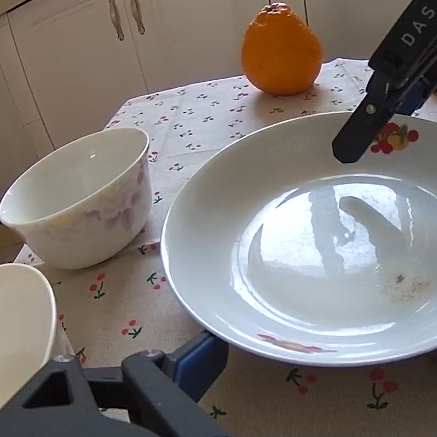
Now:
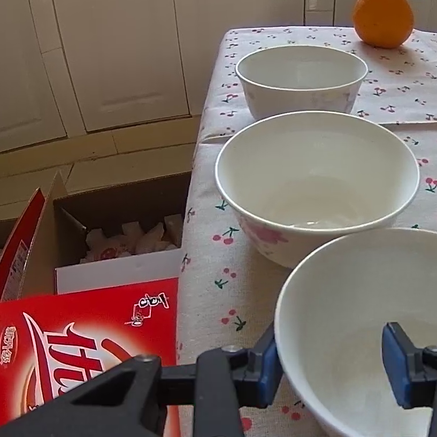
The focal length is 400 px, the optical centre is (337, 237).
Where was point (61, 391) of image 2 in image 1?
out of view
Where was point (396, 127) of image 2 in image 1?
hidden
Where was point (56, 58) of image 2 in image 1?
[38, 129]
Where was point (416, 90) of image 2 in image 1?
hidden
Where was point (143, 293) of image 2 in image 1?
hidden
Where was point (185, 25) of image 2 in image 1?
[155, 85]
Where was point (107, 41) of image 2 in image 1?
[82, 109]
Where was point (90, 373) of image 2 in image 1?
out of view
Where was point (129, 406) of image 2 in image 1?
on the gripper
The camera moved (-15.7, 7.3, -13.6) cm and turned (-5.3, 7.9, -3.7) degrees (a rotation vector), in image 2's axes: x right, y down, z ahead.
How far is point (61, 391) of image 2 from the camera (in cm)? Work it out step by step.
In image 1: out of view, so can't triangulate
Depth ~ 28.4 cm
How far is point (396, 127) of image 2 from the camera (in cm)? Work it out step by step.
In image 1: hidden, so can't triangulate
Depth ~ 34.6 cm
